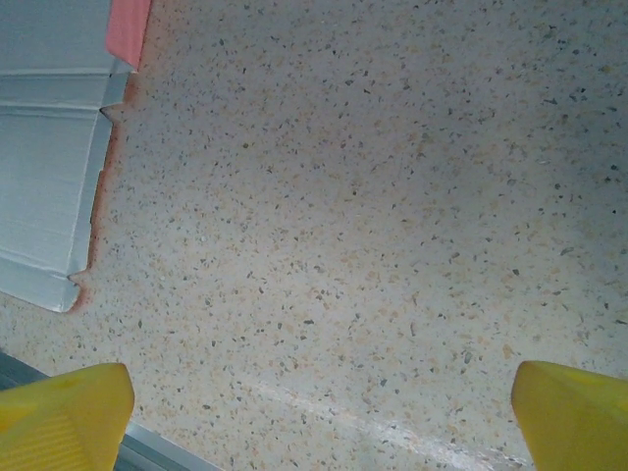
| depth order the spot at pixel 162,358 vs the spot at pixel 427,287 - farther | spot at pixel 162,358 |
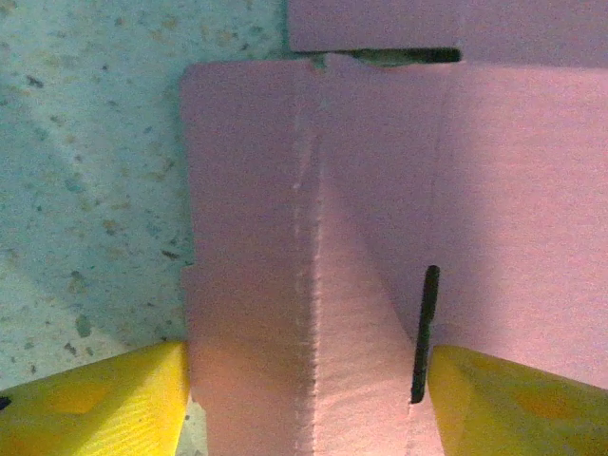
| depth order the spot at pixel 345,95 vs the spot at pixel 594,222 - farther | spot at pixel 594,222 |
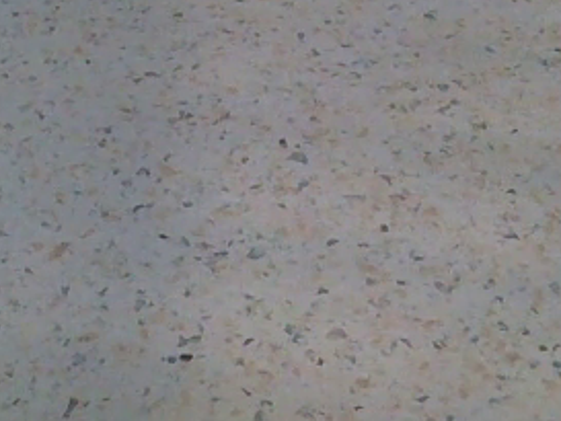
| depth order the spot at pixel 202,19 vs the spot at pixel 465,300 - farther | spot at pixel 202,19 |
